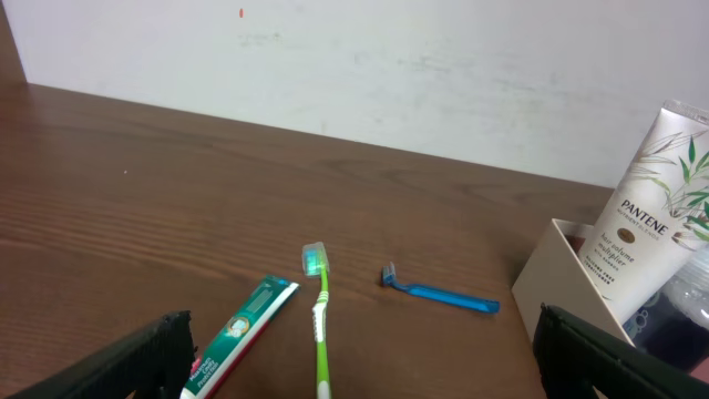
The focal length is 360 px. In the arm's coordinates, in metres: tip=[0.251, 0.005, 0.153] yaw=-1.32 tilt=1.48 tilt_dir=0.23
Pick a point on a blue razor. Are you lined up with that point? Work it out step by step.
Blue razor: at (483, 305)
Where the gripper would land if lowered vertically: below the picture
Gap right in the picture ≈ 0.149 m
Gap up in the picture ≈ 0.168 m
Picture right, in the arm's axes = (cos(yaw), sin(yaw)) = (cos(-1.32), sin(-1.32)) = (0.248, -0.969)
Picture up, in the arm's axes = (-sin(yaw), cos(yaw)) = (0.969, 0.248)
Move = gap right × picture right + gap up × picture up = 0.149 × (0.248, -0.969) + 0.168 × (0.969, 0.248) = (0.200, -0.103) m
New position = tip + move = (0.251, 0.005) + (0.200, -0.103) = (0.451, -0.098) m
Length of the move = √(0.200² + (-0.103)²) = 0.225 m
Lined up (within 0.02 m)? 0.225 ≥ 0.02, so no
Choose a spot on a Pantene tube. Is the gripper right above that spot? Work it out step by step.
Pantene tube: at (650, 231)
Where the gripper would land if lowered vertically: below the picture
Gap right in the picture ≈ 0.195 m
Gap up in the picture ≈ 0.120 m
Picture right, in the arm's axes = (cos(yaw), sin(yaw)) = (cos(-1.32), sin(-1.32)) = (0.248, -0.969)
Picture up, in the arm's axes = (-sin(yaw), cos(yaw)) = (0.969, 0.248)
Move = gap right × picture right + gap up × picture up = 0.195 × (0.248, -0.969) + 0.120 × (0.969, 0.248) = (0.165, -0.159) m
New position = tip + move = (0.251, 0.005) + (0.165, -0.159) = (0.416, -0.154) m
Length of the move = √(0.165² + (-0.159)²) = 0.229 m
Lined up (within 0.02 m)? 0.229 ≥ 0.02, so no
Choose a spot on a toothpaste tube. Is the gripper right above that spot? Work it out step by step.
Toothpaste tube: at (213, 366)
Where the gripper would land if lowered vertically: below the picture
Gap right in the picture ≈ -0.063 m
Gap up in the picture ≈ 0.075 m
Picture right, in the arm's axes = (cos(yaw), sin(yaw)) = (cos(-1.32), sin(-1.32)) = (0.248, -0.969)
Picture up, in the arm's axes = (-sin(yaw), cos(yaw)) = (0.969, 0.248)
Move = gap right × picture right + gap up × picture up = -0.063 × (0.248, -0.969) + 0.075 × (0.969, 0.248) = (0.057, 0.080) m
New position = tip + move = (0.251, 0.005) + (0.057, 0.080) = (0.308, 0.085) m
Length of the move = √(0.057² + 0.080²) = 0.098 m
Lined up (within 0.02 m)? 0.098 ≥ 0.02, so no
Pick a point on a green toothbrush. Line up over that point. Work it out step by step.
Green toothbrush: at (316, 266)
Where the gripper would land if lowered vertically: below the picture
Gap right in the picture ≈ -0.008 m
Gap up in the picture ≈ 0.187 m
Picture right, in the arm's axes = (cos(yaw), sin(yaw)) = (cos(-1.32), sin(-1.32)) = (0.248, -0.969)
Picture up, in the arm's axes = (-sin(yaw), cos(yaw)) = (0.969, 0.248)
Move = gap right × picture right + gap up × picture up = -0.008 × (0.248, -0.969) + 0.187 × (0.969, 0.248) = (0.179, 0.054) m
New position = tip + move = (0.251, 0.005) + (0.179, 0.054) = (0.430, 0.059) m
Length of the move = √(0.179² + 0.054²) = 0.187 m
Lined up already (within 0.02 m)? 0.187 ≥ 0.02, so no
